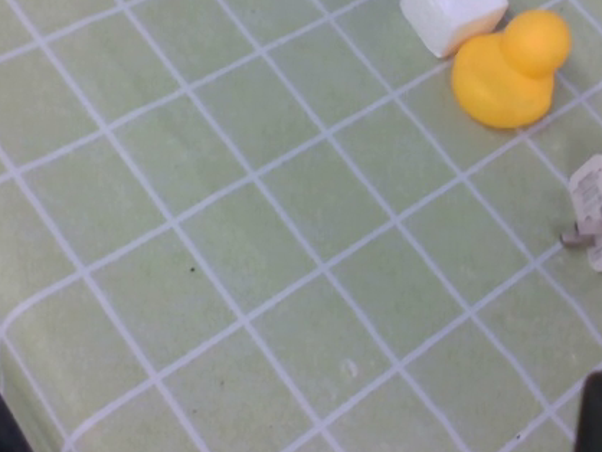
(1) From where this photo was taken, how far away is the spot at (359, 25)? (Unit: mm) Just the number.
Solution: 415
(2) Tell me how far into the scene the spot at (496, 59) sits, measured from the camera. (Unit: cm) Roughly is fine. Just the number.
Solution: 39
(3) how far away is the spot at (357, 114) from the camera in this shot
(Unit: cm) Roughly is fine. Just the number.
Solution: 39
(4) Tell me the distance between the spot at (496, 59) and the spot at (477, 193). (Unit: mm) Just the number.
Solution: 62
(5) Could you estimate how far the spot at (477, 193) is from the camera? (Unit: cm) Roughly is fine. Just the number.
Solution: 39
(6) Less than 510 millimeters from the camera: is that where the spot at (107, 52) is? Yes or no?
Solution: yes
